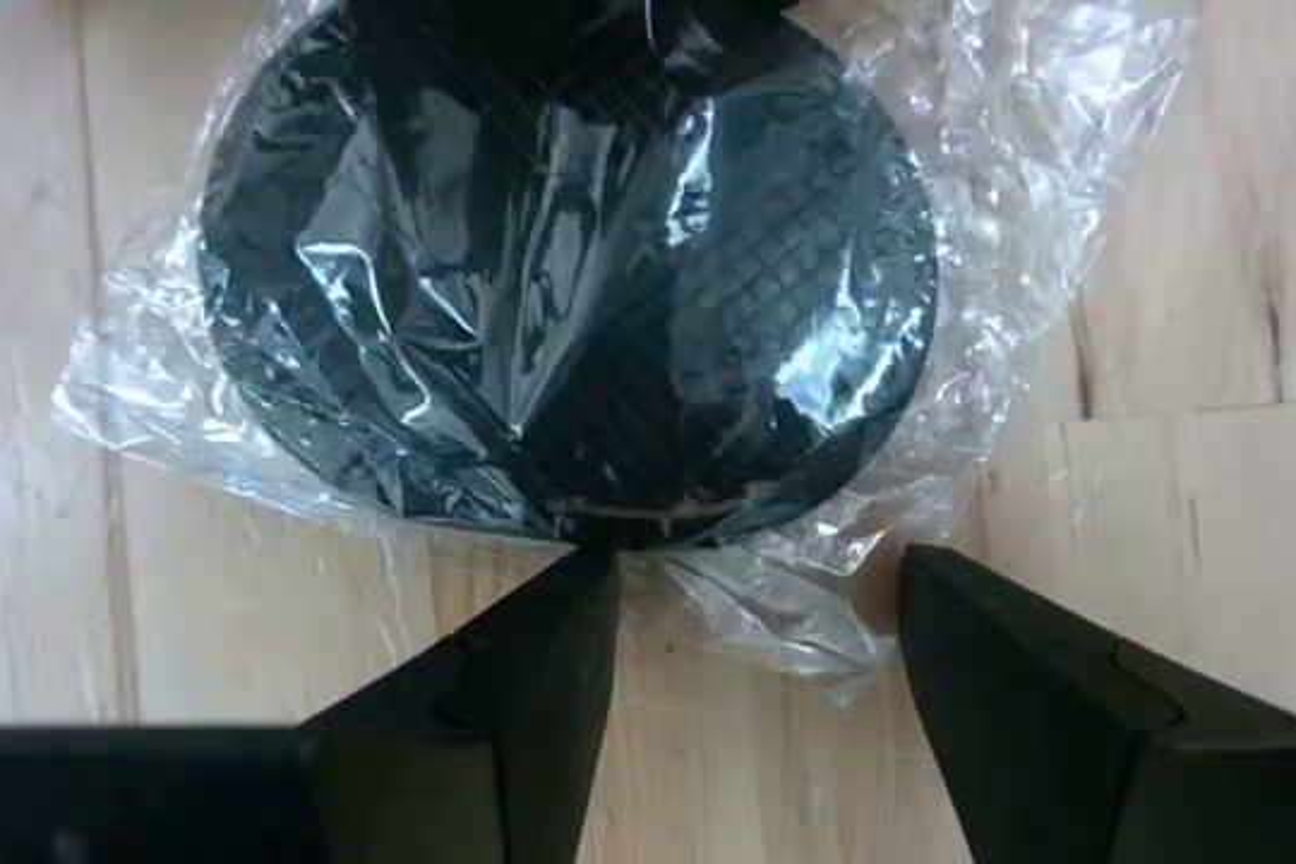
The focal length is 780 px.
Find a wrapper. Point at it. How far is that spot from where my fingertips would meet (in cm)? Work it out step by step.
Where the fingertips would meet: at (759, 569), depth ≈ 10.9 cm
Wrapper: at (606, 267), depth ≈ 9.5 cm
Ahead = object depth − fingertip depth = 9.5 − 10.9 = -1.4 cm
Right of the fingertips ≈ -2.0 cm
Down from the fingertips ≈ -3.9 cm
Straight-line distance = √(ahead² + right² + down²) = √((-1.4)² + (-2.0)² + (-3.9)²) = 4.6 cm
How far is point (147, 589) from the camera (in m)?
0.109
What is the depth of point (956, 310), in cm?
10.4
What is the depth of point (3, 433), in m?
0.109
